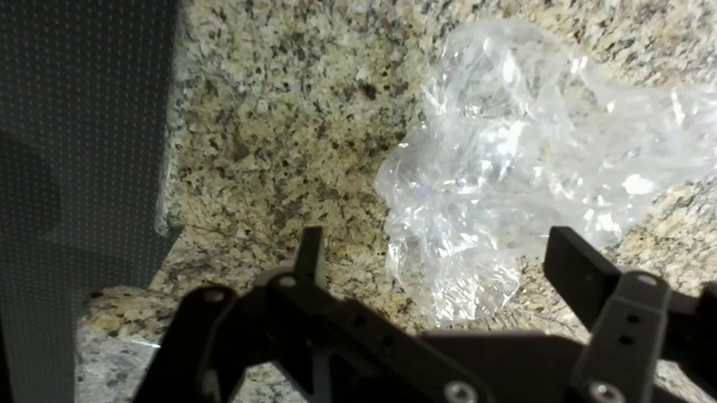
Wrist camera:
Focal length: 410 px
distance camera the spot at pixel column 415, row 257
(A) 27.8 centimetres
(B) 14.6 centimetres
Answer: (A) 27.8 centimetres
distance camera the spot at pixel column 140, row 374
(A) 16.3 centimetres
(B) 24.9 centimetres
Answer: (B) 24.9 centimetres
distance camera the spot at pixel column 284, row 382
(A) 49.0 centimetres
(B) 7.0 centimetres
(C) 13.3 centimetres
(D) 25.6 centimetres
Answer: (D) 25.6 centimetres
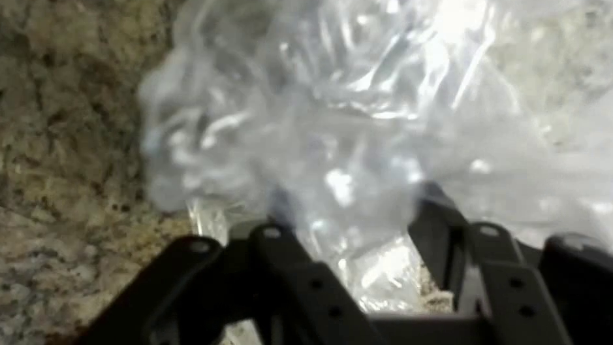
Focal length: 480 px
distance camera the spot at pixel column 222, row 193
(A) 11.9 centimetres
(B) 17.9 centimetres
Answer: (B) 17.9 centimetres
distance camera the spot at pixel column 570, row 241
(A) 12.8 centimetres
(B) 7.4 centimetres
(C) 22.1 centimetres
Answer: (A) 12.8 centimetres
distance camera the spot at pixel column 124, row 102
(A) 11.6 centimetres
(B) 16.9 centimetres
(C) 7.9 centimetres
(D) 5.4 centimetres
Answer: (B) 16.9 centimetres
